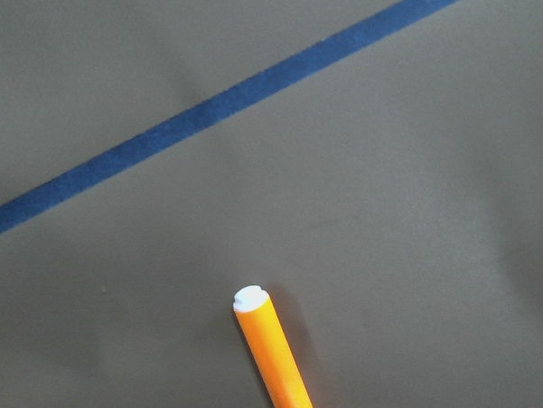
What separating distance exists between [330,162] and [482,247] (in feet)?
0.26

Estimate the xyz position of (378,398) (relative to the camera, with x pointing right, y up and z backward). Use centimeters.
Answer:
(5.0, -9.0, -19.5)

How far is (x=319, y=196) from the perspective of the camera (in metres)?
0.18

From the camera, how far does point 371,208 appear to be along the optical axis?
0.18 m

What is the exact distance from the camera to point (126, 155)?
172 mm

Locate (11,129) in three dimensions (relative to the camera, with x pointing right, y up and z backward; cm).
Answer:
(-10.4, 3.0, -16.7)

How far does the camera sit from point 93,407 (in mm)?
186

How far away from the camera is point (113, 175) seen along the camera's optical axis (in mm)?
172

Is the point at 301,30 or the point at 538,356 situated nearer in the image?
the point at 301,30

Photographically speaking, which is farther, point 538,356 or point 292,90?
point 538,356

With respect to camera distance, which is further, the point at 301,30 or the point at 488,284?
the point at 488,284

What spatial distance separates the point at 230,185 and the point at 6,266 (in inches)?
3.93

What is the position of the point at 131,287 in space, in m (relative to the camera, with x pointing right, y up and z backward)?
(-0.060, -0.036, -0.180)

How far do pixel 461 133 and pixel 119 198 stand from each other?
0.15 metres

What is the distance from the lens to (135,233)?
6.95 inches

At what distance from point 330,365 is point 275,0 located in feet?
0.52

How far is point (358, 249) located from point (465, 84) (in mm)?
83

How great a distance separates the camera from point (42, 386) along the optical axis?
183 mm

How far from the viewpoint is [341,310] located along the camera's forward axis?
0.617 feet

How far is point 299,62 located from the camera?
0.17 m
